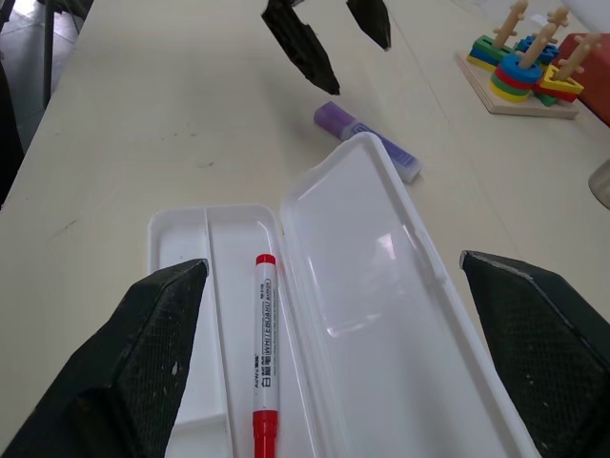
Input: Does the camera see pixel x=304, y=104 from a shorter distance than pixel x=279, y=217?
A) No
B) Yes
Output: A
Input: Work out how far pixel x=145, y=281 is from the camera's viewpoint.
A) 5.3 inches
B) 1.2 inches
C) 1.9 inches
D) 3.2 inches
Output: D
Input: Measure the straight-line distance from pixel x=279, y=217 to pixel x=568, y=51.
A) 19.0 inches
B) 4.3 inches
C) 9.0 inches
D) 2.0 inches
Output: A
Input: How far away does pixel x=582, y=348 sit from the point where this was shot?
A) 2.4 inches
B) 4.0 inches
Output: A
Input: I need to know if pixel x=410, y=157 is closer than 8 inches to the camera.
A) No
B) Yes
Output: A
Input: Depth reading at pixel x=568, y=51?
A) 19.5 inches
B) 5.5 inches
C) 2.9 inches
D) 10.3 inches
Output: A
